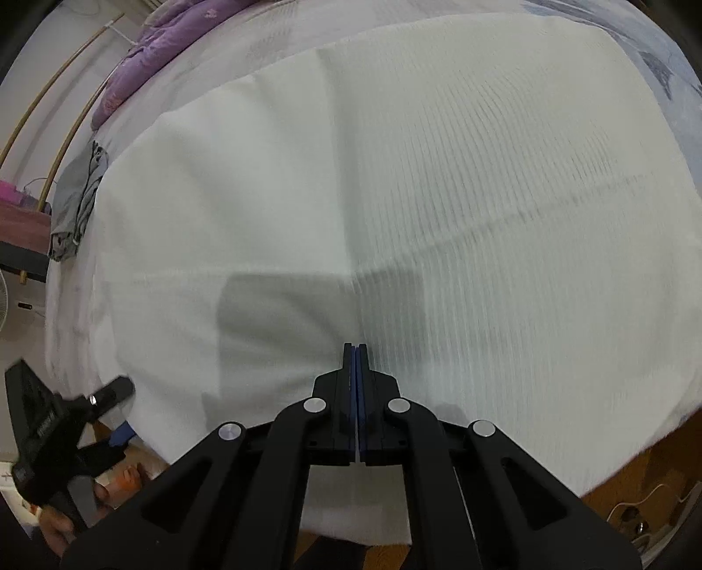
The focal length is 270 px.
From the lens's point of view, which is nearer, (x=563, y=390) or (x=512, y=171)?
(x=563, y=390)

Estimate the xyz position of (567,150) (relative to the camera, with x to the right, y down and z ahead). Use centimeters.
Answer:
(15.3, -9.8, 12.9)

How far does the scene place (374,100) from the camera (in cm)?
17.6

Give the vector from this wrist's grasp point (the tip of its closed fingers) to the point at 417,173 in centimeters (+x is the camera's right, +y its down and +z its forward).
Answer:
(3.9, -10.7, 2.6)

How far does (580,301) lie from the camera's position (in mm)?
117

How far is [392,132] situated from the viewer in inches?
6.50

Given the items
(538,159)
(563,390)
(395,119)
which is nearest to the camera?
(563,390)

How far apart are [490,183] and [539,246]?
0.157ft

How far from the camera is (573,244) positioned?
12.3 centimetres

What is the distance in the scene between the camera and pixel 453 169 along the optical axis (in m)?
0.15

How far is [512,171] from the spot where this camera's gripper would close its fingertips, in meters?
0.15

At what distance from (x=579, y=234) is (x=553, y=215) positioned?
22mm

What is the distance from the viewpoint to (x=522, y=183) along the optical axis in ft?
0.45

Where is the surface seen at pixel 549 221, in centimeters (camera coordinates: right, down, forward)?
(12.0, -4.0, 13.0)

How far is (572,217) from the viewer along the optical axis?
0.409 feet

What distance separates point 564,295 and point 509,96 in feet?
0.51

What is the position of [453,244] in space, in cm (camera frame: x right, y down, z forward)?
(5.6, -2.4, 14.4)

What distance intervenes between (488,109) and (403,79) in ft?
0.25

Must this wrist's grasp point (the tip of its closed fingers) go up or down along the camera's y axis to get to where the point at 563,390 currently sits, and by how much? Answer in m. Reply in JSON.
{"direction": "down", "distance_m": 0.022}

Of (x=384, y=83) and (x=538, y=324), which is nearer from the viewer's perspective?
(x=538, y=324)

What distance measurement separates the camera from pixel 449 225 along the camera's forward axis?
0.476ft

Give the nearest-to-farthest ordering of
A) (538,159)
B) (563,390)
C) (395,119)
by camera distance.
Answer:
(563,390) → (538,159) → (395,119)

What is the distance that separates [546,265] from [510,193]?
1.91 inches

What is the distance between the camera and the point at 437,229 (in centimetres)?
14.7

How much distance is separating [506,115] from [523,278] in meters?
0.12

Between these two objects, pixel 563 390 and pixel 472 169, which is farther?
pixel 472 169
